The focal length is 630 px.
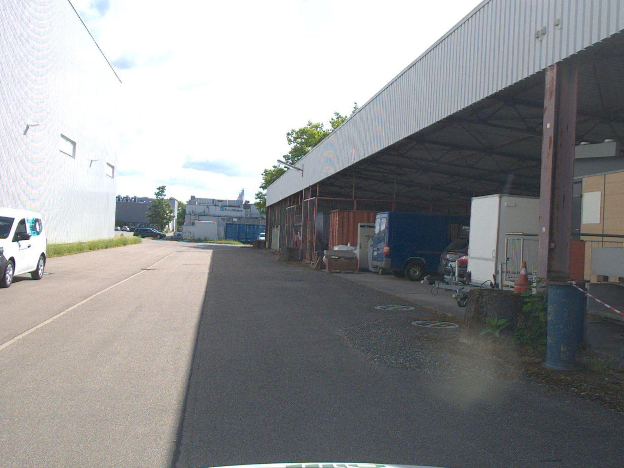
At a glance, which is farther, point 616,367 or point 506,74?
point 506,74

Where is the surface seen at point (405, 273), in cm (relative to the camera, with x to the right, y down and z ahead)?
(325, 132, 2191)

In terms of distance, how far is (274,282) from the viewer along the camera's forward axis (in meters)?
19.6

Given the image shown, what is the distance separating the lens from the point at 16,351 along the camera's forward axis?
813 centimetres

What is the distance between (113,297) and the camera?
14.3 meters

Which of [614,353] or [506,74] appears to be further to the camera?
[506,74]

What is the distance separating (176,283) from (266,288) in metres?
2.87

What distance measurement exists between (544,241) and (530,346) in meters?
1.64

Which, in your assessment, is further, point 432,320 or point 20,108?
point 20,108

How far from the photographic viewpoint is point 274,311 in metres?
12.3

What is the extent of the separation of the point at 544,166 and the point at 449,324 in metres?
3.15

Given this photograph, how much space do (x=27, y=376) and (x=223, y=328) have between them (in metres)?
3.75

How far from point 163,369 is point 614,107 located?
14.9 m

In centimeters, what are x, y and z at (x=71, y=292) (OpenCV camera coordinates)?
(-573, 132, 1492)

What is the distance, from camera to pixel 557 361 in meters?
7.44

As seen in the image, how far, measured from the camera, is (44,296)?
13.8 meters

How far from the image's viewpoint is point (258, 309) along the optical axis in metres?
12.6

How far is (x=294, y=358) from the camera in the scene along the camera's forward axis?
305 inches

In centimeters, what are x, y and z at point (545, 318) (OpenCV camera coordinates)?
(317, 109, 860)

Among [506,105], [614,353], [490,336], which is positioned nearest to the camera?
[614,353]

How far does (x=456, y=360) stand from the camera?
776 centimetres

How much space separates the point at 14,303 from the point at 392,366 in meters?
8.44

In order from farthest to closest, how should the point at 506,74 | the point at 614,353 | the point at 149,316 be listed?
the point at 149,316 → the point at 506,74 → the point at 614,353
